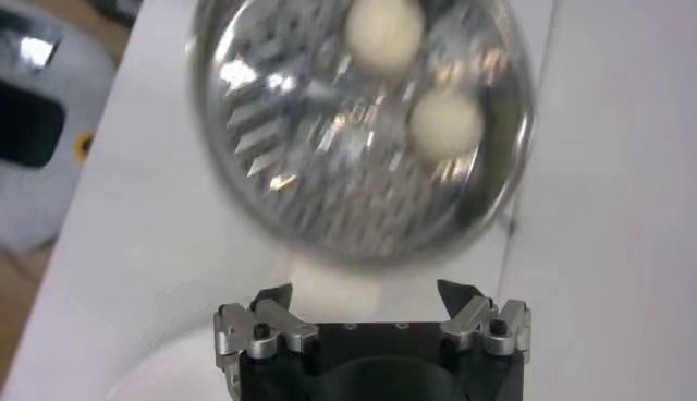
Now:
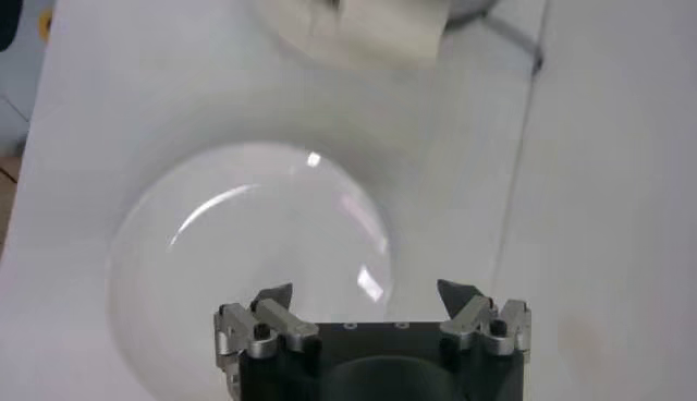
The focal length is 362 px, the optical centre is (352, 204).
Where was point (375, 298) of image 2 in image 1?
out of view
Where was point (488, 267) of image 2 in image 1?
out of view
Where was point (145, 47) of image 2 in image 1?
[143, 227]
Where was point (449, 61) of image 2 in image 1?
hidden
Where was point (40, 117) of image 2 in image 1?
[45, 293]
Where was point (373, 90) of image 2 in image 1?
hidden
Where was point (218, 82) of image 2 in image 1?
[204, 254]
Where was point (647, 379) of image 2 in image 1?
out of view
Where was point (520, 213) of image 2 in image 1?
hidden
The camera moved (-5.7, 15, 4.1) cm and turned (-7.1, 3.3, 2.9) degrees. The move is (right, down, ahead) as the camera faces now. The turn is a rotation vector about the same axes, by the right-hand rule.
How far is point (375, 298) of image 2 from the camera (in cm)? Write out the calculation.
In image 1: out of view, so can't triangulate
Depth ≈ 46.7 cm
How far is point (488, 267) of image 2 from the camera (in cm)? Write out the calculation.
In image 1: out of view, so can't triangulate
Depth ≈ 53.0 cm
